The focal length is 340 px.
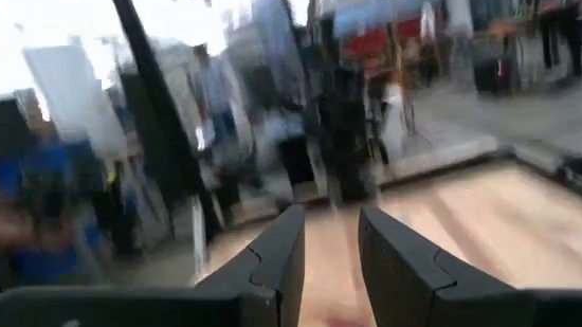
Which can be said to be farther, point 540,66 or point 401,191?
point 540,66

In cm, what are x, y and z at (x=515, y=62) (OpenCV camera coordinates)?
(324.3, -145.0, 481.8)

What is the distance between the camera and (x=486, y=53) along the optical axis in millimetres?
4888

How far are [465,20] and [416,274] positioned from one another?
5705 millimetres

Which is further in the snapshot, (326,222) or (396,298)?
(326,222)

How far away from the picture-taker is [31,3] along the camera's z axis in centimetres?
214.7

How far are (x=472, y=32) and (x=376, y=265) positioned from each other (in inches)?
225.26

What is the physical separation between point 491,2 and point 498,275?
5487 mm

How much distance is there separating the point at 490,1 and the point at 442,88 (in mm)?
1316

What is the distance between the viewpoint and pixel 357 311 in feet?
1.539

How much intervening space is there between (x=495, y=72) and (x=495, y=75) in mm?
46

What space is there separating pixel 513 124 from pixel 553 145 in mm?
720

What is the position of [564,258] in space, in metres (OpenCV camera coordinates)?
(0.367, 0.128, 0.447)

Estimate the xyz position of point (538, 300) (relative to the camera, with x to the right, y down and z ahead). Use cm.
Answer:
(2.7, 1.5, 3.6)

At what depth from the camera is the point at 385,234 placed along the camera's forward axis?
0.082m

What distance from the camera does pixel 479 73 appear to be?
4914 mm

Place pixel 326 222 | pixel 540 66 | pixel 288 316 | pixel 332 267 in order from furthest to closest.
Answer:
pixel 540 66 > pixel 326 222 > pixel 332 267 > pixel 288 316

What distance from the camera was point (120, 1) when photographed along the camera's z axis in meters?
0.762

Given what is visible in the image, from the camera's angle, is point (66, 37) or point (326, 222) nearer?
point (326, 222)

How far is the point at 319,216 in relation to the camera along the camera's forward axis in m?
0.780

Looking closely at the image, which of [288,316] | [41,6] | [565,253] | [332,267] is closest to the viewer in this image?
[288,316]

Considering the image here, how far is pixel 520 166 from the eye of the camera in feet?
2.367

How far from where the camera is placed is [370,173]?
86.2cm
